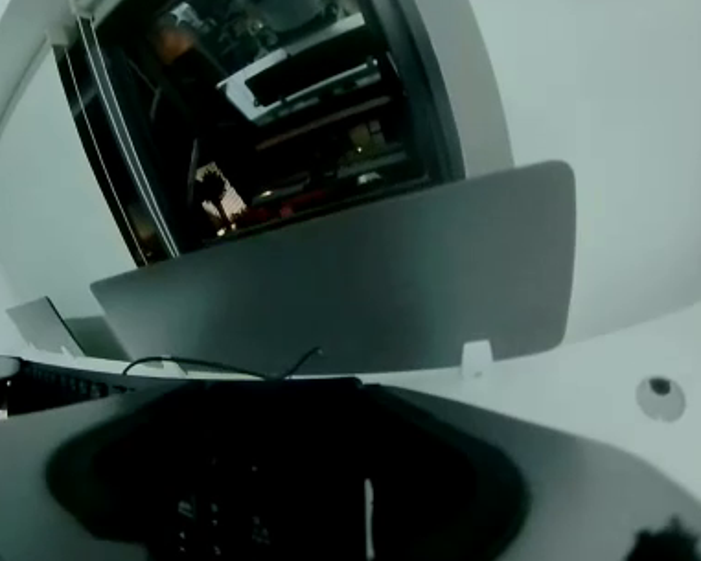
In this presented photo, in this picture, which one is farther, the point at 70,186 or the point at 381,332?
the point at 70,186

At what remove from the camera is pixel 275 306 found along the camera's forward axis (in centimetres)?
36.4

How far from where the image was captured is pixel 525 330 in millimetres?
328

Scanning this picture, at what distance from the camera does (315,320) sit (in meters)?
0.366

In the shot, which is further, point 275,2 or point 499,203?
point 275,2

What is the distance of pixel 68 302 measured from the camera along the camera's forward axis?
0.782 m

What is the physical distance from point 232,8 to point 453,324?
0.800 meters

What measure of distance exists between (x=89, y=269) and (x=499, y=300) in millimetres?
1104

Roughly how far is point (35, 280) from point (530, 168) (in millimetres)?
1682

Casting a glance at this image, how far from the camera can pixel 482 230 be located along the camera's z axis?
0.271 meters

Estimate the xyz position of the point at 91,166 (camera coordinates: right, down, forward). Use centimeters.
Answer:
(-69.3, -30.2, 50.1)

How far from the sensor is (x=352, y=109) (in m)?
0.582

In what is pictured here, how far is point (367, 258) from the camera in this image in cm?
30.5

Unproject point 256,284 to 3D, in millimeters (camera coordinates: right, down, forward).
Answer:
(-121, 6, 347)

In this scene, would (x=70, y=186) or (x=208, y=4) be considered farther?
(x=70, y=186)

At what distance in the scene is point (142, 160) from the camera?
53.0 cm

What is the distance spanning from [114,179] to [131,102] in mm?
222
